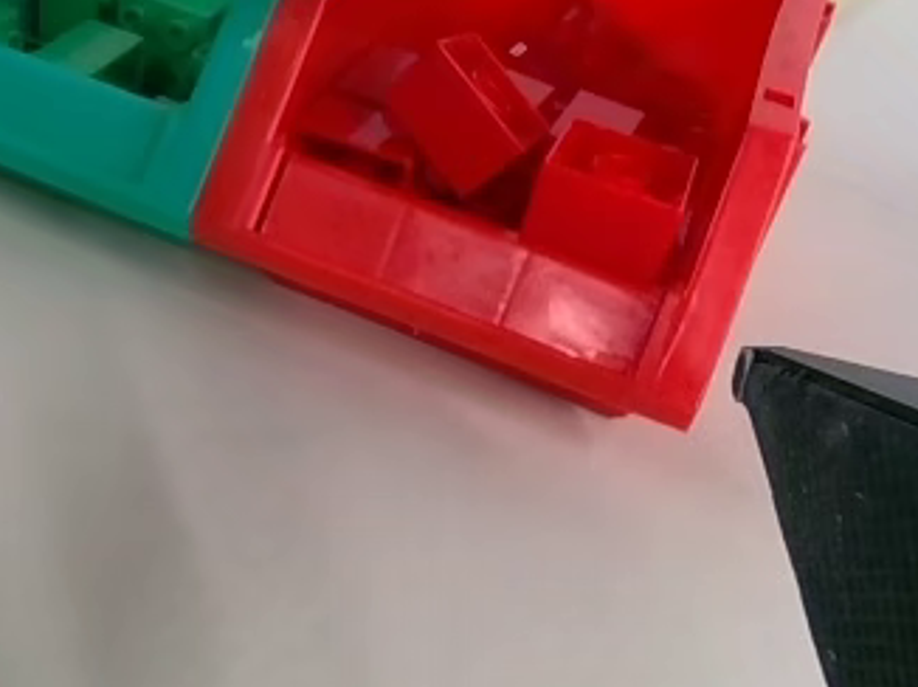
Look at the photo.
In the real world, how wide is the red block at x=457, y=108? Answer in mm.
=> 32 mm.
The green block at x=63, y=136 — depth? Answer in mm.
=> 269 mm.
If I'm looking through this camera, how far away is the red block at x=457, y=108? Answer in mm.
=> 252 mm.
